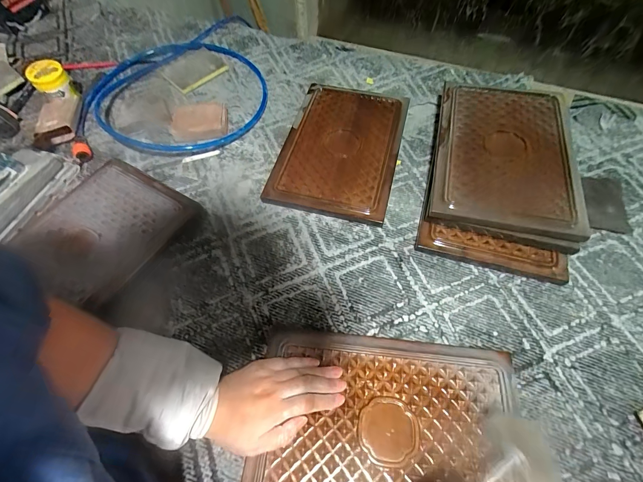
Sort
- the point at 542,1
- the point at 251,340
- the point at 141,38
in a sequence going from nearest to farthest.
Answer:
the point at 251,340
the point at 141,38
the point at 542,1

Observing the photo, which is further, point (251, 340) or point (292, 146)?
point (292, 146)

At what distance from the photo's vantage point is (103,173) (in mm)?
559

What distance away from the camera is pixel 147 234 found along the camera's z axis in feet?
1.629

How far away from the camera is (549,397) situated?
1.335ft

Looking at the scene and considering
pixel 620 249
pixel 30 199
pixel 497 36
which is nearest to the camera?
pixel 620 249

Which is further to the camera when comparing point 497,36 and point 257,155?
point 497,36

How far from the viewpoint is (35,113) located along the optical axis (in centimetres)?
72.3

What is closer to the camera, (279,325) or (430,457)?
(430,457)

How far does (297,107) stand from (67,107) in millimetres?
480

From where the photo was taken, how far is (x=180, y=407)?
0.338 metres

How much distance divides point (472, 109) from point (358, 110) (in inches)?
8.53

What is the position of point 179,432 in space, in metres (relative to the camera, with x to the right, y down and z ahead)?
(-0.148, 0.200, 0.338)

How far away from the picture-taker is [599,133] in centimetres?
61.7

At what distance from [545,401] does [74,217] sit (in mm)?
721

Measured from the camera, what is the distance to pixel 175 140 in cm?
65.0

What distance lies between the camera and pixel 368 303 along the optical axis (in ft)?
1.550

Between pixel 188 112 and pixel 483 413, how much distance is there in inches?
28.65

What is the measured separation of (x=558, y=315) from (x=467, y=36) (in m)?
2.076

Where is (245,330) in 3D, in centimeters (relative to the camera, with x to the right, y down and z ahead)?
(-10.8, 12.6, 45.8)

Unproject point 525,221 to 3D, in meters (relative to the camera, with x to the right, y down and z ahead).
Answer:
(0.288, -0.027, 0.458)

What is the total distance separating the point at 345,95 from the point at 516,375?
58.8 centimetres

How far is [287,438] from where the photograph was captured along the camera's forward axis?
0.357 m
